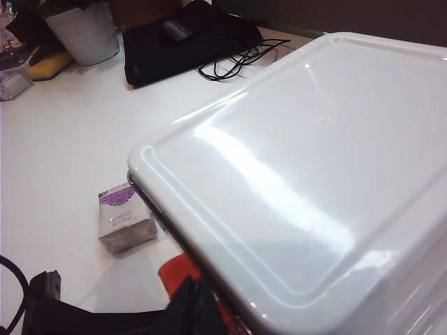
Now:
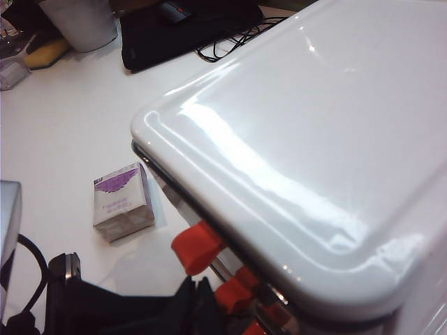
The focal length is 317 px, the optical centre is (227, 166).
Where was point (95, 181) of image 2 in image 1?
[100, 195]
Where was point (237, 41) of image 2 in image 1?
[237, 61]
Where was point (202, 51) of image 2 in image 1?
[202, 69]
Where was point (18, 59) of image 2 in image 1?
[21, 71]
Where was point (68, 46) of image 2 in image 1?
[71, 59]
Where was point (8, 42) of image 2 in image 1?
[11, 54]
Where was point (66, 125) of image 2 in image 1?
[68, 138]
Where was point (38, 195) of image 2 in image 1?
[41, 206]
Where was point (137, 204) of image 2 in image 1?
[141, 218]
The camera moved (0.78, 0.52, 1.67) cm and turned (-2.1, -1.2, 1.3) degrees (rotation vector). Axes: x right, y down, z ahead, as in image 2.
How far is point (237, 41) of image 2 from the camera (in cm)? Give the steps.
In image 1: (237, 61)
Lens distortion: small
Corrected for the turn = (237, 61) rotated by (2.1, 1.2, -1.3) degrees = (241, 48)
Parallax in y = 48 - 41 = 7 px, too small to triangulate
Depth ≈ 58.6 cm
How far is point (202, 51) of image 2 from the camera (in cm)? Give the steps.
In image 1: (202, 69)
Lens distortion: small
Corrected for the turn = (202, 69) rotated by (2.1, 1.2, -1.3) degrees = (206, 57)
Parallax in y = 57 - 51 = 6 px, too small to triangulate
Depth ≈ 59.7 cm
